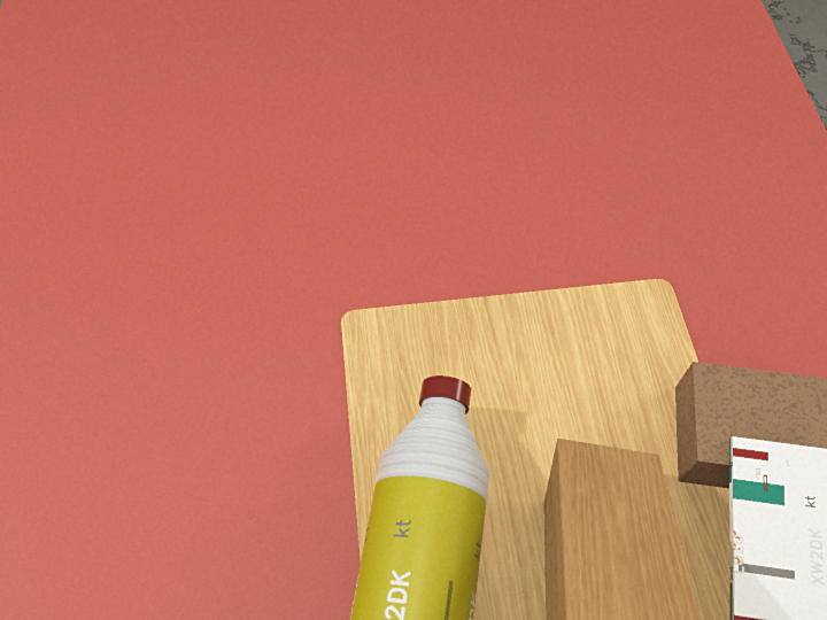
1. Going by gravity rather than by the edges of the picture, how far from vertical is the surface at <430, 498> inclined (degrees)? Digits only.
88
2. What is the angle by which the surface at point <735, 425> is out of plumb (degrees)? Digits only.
90
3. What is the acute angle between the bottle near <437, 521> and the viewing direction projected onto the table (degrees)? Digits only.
9
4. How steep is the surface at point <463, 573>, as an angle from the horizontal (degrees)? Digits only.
48
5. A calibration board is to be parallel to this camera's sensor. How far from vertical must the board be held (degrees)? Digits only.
59
